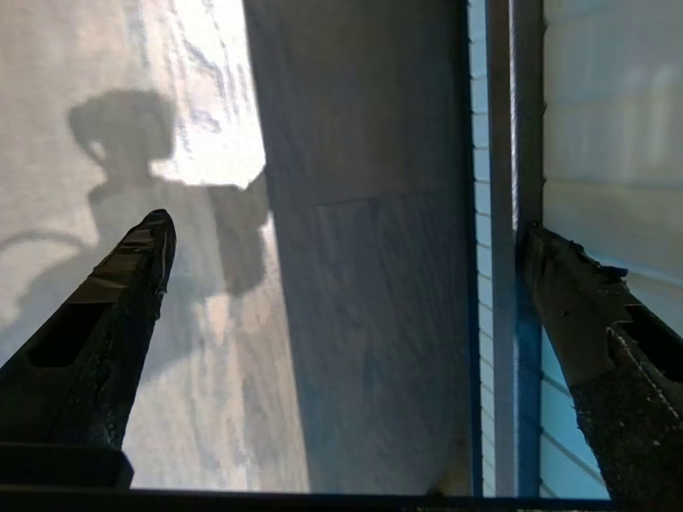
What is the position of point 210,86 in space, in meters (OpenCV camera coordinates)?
(-0.104, -0.134, 0.356)

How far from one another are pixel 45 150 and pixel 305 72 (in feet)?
0.694

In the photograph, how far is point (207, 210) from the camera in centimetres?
37.8

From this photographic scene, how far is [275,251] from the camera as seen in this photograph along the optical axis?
0.401 meters

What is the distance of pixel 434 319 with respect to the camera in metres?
0.455

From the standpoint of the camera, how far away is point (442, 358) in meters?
0.470

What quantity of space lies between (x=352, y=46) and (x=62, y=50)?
0.221 m

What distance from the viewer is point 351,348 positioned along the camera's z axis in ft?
1.453

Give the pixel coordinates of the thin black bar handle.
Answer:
[519,143]

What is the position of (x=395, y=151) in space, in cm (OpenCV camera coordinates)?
(4.6, -9.2, 40.6)

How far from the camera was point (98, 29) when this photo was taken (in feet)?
1.073

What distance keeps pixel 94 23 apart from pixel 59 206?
141mm

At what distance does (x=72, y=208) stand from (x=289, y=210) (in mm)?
174

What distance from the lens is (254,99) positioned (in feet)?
1.202

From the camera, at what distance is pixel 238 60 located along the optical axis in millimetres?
357

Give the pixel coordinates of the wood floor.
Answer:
(64, 143)
